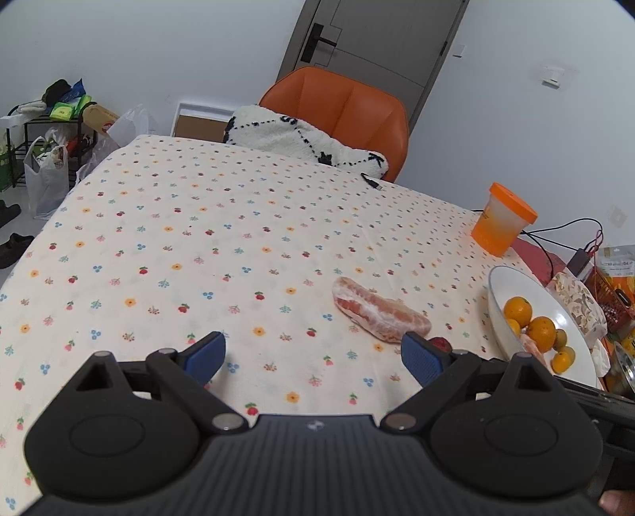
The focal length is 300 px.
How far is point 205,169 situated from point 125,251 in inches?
7.08

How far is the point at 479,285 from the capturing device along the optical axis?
34.4 cm

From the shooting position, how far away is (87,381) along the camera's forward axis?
68mm

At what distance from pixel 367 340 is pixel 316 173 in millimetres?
302

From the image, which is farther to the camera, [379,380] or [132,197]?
[132,197]

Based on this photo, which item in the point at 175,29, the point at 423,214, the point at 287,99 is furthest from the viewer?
the point at 175,29

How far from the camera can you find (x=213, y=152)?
0.388 metres

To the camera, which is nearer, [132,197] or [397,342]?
[397,342]

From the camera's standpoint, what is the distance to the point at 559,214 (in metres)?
0.774

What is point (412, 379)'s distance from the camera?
0.648 feet

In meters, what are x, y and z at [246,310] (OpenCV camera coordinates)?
(-0.047, 0.031, 0.199)

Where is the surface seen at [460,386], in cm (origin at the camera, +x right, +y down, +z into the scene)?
(4.1, 3.5, 7.2)

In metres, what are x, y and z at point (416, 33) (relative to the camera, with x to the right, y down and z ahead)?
(0.587, -1.337, 1.241)

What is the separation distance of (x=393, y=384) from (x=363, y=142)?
0.830 metres

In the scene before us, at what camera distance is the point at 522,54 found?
82.8 centimetres

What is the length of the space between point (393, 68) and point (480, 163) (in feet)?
2.519

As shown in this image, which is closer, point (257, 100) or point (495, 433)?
point (495, 433)

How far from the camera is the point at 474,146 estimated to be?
1.191 metres

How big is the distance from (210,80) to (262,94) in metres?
0.297

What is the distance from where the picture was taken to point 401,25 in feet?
3.941

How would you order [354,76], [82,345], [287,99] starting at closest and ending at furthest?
1. [82,345]
2. [287,99]
3. [354,76]

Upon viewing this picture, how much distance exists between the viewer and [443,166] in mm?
1401

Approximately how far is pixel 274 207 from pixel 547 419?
304mm
